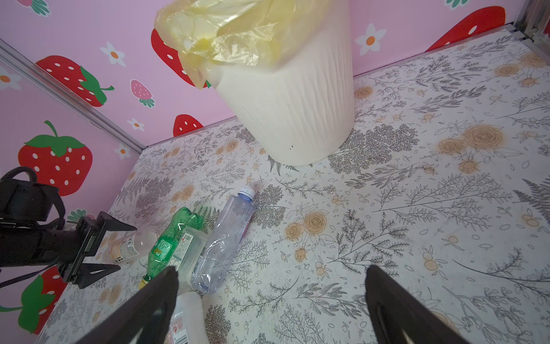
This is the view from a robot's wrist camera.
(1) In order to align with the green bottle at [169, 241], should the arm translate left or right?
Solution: Left.
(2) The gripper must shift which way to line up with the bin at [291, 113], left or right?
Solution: Right.
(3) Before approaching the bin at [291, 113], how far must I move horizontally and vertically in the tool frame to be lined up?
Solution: 1.3 in right / 1.0 in up.
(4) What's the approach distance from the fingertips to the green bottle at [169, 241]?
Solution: 8.7 in.
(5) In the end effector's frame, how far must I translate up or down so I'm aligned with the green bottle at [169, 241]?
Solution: 8.2 in down.
